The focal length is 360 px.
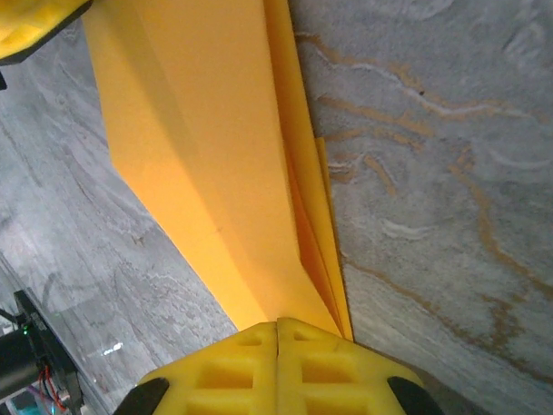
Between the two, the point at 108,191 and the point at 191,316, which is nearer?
the point at 191,316

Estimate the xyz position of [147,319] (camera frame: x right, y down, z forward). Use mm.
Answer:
(-61, 52, 166)

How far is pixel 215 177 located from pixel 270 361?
5.2 centimetres

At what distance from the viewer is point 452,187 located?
56 millimetres

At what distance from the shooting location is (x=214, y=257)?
11.0cm

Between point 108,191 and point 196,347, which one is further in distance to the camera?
point 108,191

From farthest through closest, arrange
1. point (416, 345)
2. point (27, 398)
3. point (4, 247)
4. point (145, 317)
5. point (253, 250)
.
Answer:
point (27, 398) > point (4, 247) > point (145, 317) > point (253, 250) > point (416, 345)

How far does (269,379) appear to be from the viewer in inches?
2.50

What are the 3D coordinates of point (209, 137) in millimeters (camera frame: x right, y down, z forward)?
(-19, -19, 97)

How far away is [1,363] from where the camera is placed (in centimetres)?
36.2

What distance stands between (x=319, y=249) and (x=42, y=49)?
179 mm

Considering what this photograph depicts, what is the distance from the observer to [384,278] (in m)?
0.069

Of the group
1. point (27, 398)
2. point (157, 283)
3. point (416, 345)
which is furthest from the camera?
point (27, 398)

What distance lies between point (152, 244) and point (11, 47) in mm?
78

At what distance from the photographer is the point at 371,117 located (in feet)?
0.204

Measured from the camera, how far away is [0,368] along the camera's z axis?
36.1 centimetres

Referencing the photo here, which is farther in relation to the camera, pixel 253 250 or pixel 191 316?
pixel 191 316

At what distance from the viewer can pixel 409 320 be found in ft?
0.222

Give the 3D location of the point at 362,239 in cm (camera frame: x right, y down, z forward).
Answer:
(1.7, 0.6, 7.0)

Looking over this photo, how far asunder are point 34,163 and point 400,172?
0.860ft

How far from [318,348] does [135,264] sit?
11.0 cm

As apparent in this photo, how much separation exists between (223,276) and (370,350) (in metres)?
0.050

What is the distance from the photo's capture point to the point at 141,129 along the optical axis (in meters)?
0.123
